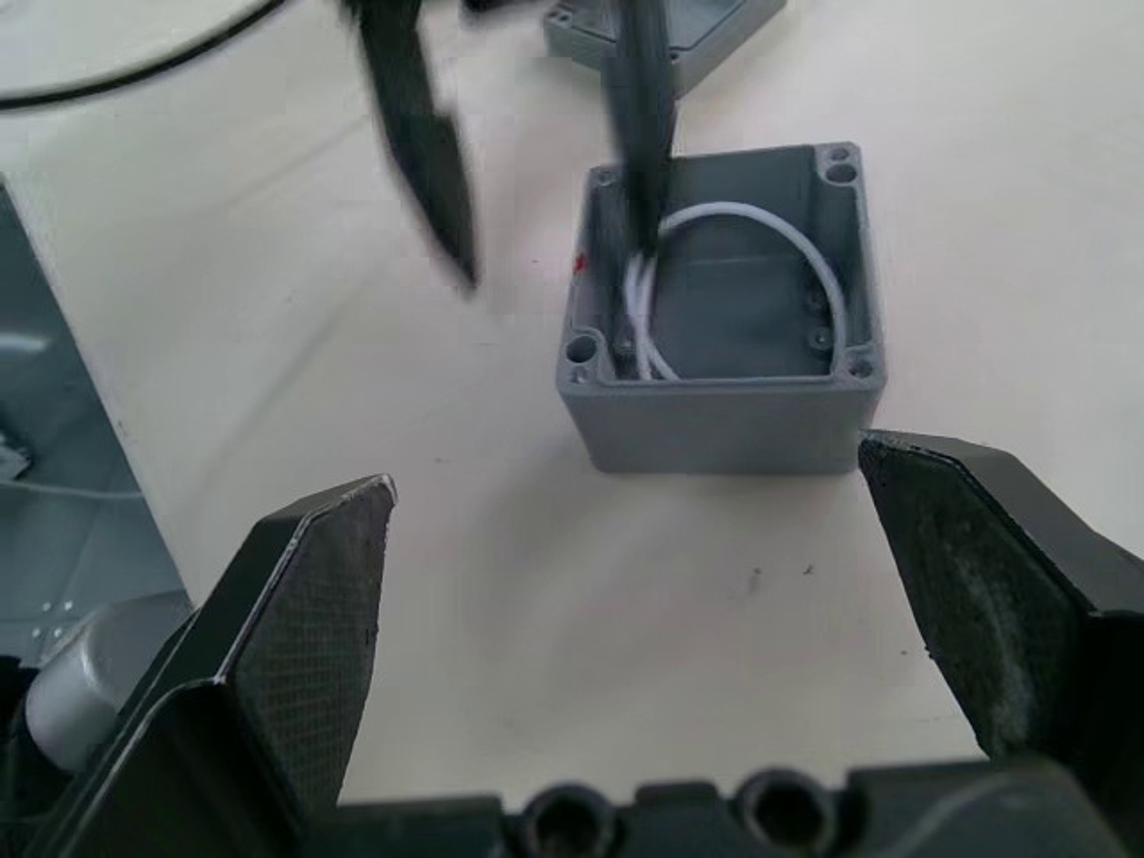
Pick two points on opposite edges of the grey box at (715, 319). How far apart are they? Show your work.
Real size ≈ 8.4 cm
Edges: (700, 157), (730, 472)
Size in the image = sqrt((730 - 700)^2 + (472 - 157)^2) = 316 px
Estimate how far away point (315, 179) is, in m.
0.286
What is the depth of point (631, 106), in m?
0.165
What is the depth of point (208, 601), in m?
0.067
